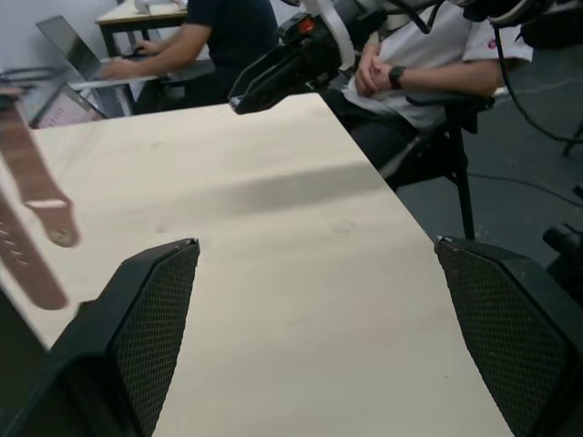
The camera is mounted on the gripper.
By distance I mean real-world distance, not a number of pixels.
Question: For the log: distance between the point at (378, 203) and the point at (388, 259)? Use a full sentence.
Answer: Measured in 3D, the distance from the point at (378, 203) to the point at (388, 259) is 8.5 cm.

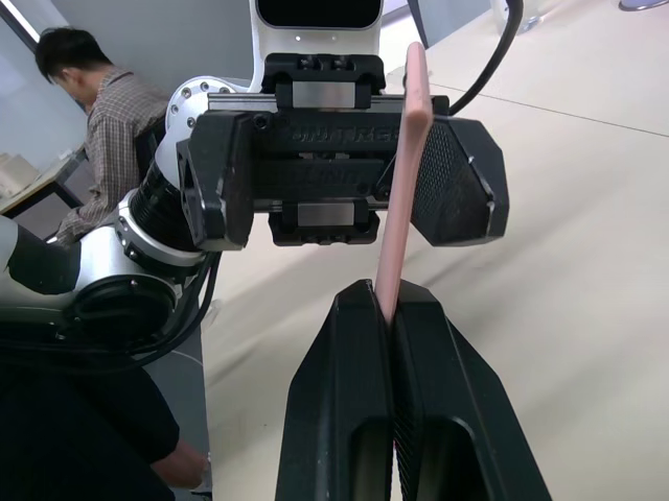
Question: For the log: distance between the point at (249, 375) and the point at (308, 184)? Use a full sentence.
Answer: Measured in 3D, the distance from the point at (249, 375) to the point at (308, 184) is 21.5 cm.

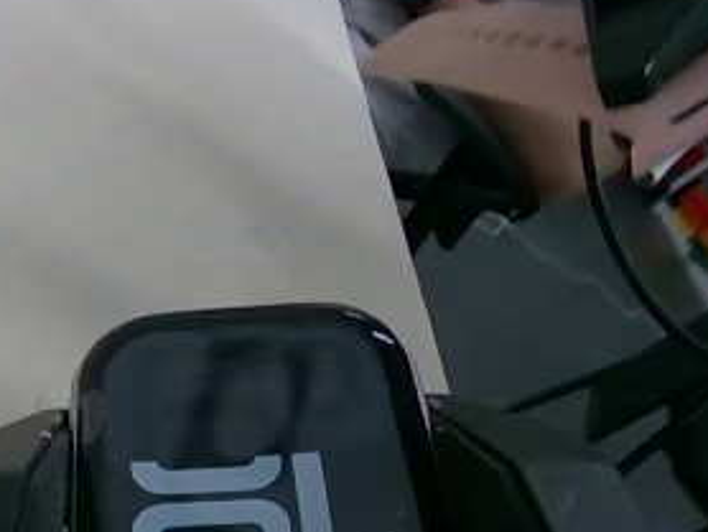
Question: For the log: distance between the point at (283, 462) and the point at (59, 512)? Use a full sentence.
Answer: Measured in 3D, the distance from the point at (283, 462) to the point at (59, 512) is 2.1 cm.

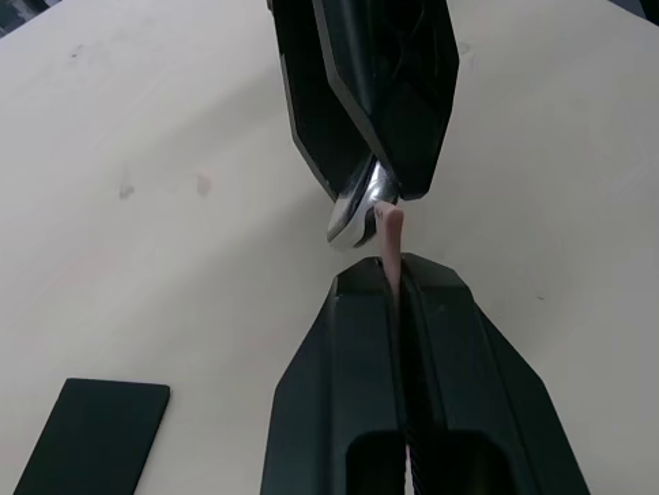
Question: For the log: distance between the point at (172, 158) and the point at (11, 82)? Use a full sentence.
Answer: Measured in 3D, the distance from the point at (172, 158) to the point at (11, 82) is 28.8 cm.

